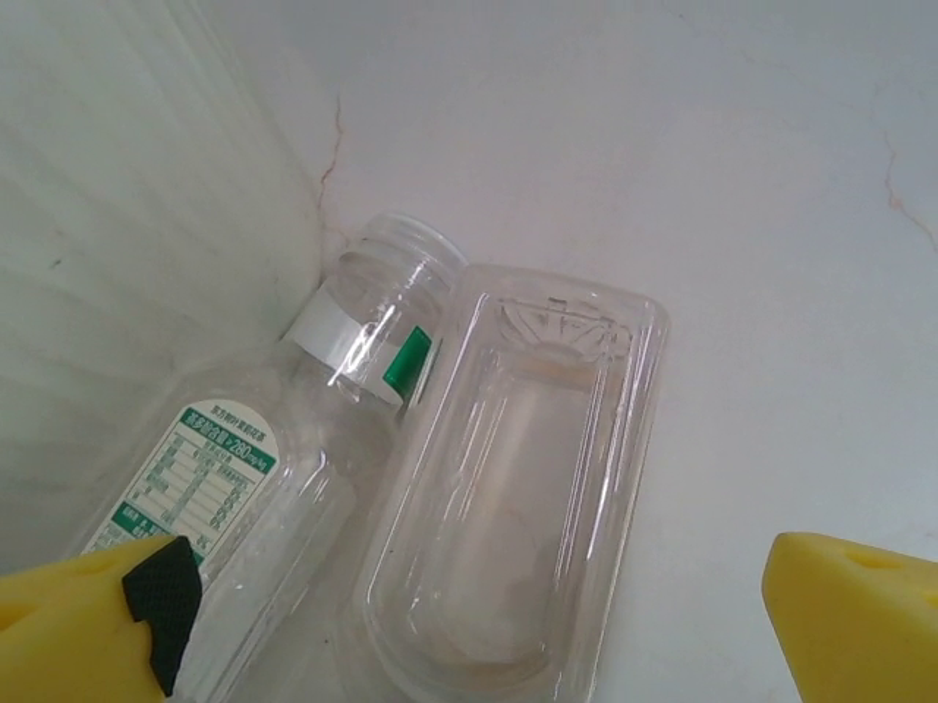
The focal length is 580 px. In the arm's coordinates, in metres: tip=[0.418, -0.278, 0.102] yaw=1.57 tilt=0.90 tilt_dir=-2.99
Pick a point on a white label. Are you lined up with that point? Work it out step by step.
White label: pixel (213, 460)
Where the gripper would land, going straight down: (533, 589)
Error right in the image: about -0.067 m
Error up in the image: about 0.026 m
Image right, in the arm's axes = (cos(yaw), sin(yaw)) = (cos(1.57), sin(1.57)) = (0.001, 1.000)
Image up, in the arm's axes = (-sin(yaw), cos(yaw)) = (-1.000, 0.001)
Move = error right * image right + error up * image up = -0.067 * (0.001, 1.000) + 0.026 * (-1.000, 0.001) = (-0.026, -0.067) m
Goal = tip + move = (0.418, -0.278) + (-0.026, -0.067) = (0.392, -0.345) m
Distance to move = sqrt((-0.026)^2 + (-0.067)^2) = 0.072 m
Lined up (within 0.02 m)? 0.072 >= 0.02, so no
